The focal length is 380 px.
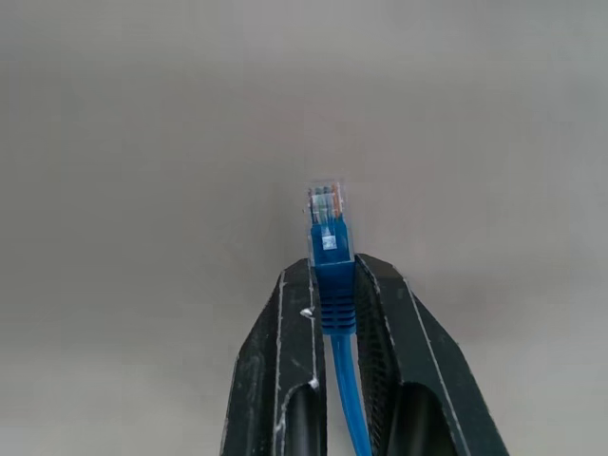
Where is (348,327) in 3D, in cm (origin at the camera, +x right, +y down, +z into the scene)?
(1.3, 2.5, 9.7)

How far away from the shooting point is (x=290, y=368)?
0.061 m

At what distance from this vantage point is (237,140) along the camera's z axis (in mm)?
103

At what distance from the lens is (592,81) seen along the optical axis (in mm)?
113

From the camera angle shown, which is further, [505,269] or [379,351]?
[505,269]

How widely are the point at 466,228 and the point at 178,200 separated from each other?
8.3 centimetres

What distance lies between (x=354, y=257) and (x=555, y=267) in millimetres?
66

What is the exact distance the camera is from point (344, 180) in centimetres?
10.6

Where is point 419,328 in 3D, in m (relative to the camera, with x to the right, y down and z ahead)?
(0.022, 0.018, 0.067)

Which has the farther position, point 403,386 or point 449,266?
point 449,266

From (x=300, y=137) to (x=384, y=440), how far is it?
75 mm

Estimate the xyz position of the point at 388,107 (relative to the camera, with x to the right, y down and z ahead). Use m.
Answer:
(0.025, -0.035, 0.107)

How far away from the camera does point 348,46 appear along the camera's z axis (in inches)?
4.18

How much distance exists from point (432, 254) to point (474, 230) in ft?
0.048

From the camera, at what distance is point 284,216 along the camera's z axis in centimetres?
10.4

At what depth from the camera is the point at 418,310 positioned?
0.230 ft

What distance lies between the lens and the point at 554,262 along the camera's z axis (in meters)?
0.112

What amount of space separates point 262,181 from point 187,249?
0.091 feet

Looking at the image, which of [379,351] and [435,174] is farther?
[435,174]

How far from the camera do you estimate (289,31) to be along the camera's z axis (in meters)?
0.104
